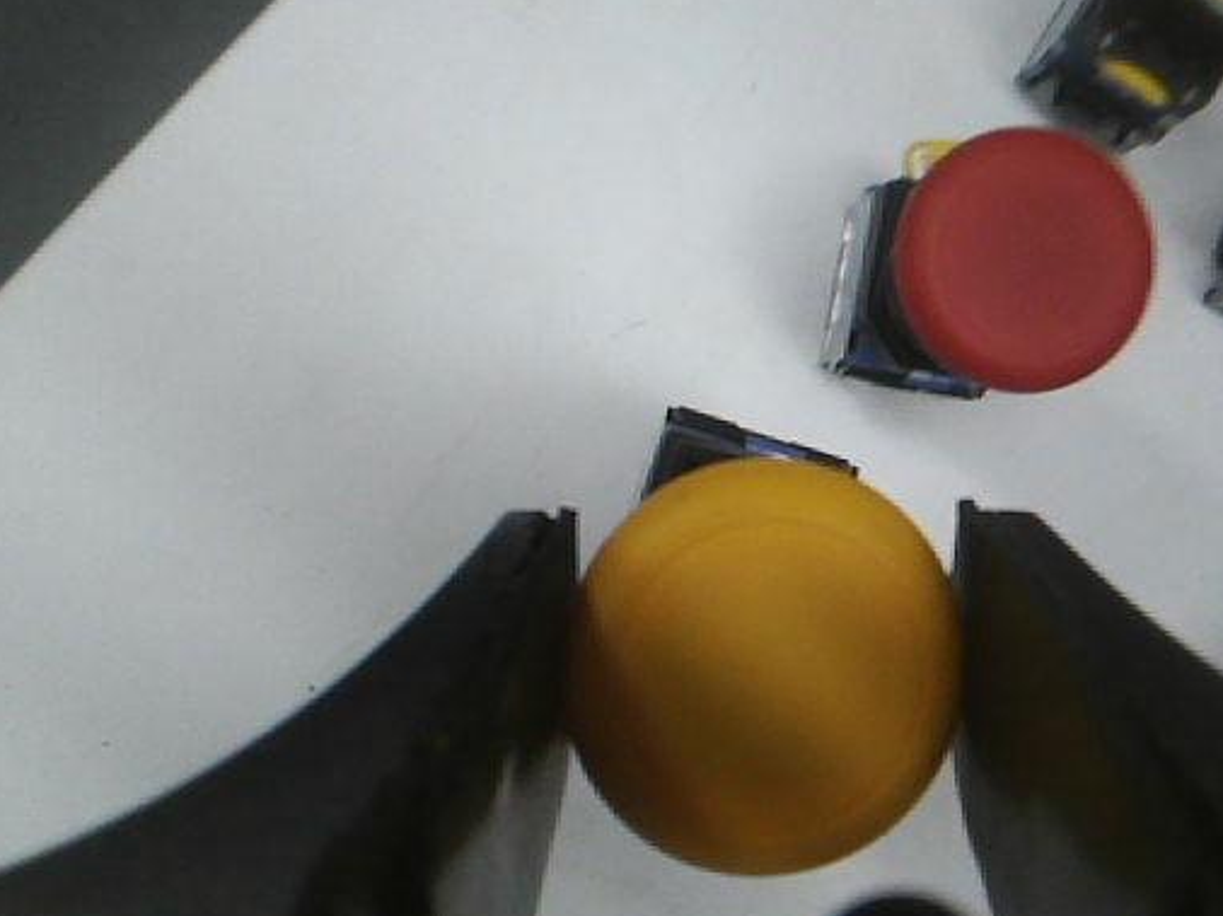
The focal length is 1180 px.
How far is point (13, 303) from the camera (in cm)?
22.0
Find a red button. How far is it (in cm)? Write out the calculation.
Position in the image: (1026, 233)
Opposite edges: (1023, 129), (1023, 390)
Size in pixels = 390 - 129 = 261 px
Physical size ≈ 3.7 cm
Distance = focal length · physical size / size in pixels = 1180 · 3.7 / 261 = 16.7 cm
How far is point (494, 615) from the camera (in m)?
0.097
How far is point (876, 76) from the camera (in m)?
0.247
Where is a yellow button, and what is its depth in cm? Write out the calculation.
Position in the image: (767, 627)
Opposite edges: (763, 460), (763, 873)
Size in pixels = 873 - 460 = 413 px
Physical size ≈ 3.8 cm
Distance = focal length · physical size / size in pixels = 1180 · 3.8 / 413 = 10.9 cm
